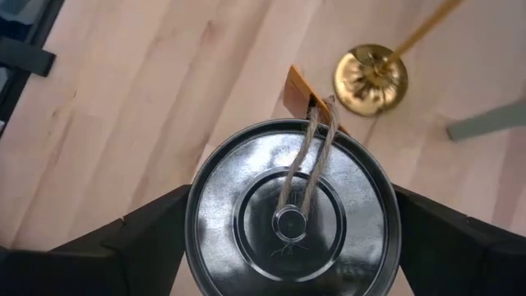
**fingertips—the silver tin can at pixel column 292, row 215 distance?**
0.7 in

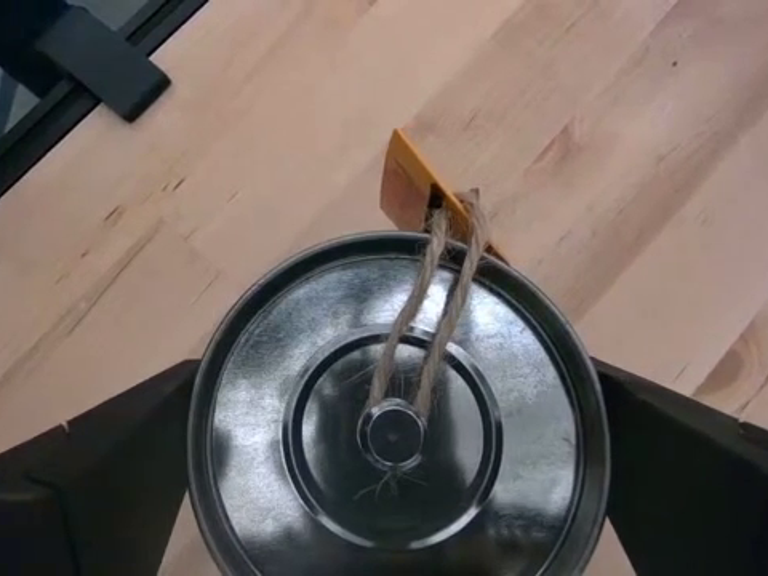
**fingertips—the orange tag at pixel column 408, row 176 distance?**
2.0 in

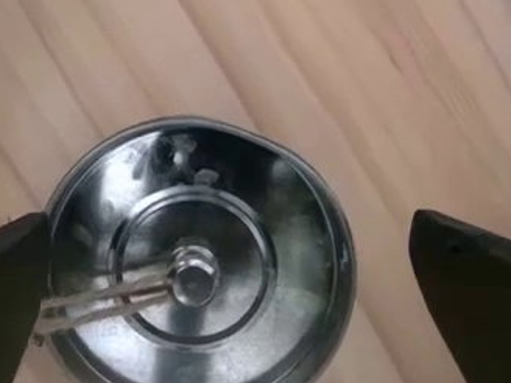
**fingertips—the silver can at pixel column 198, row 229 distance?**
0.3 in

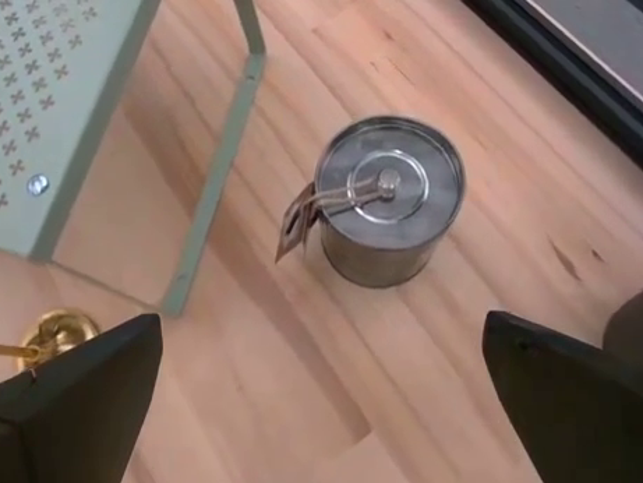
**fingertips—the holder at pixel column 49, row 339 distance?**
10.7 in

